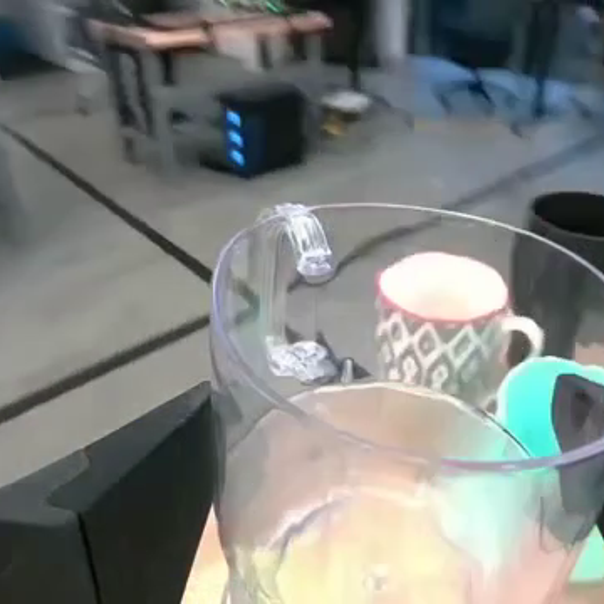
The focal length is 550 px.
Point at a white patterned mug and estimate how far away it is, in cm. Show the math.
Position in the image: (447, 319)
Edge pixels: (377, 303), (539, 352)
Span in pixels = sqrt((539 - 377)**2 + (352 - 303)**2) = 169 px
Actual span ~ 3.7 cm
Depth = focal length * actual span / span in pixels = 550 * 3.7 / 169 = 12.0 cm
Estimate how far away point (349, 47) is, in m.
4.083
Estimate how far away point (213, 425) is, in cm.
9.2
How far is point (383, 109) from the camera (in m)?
4.561
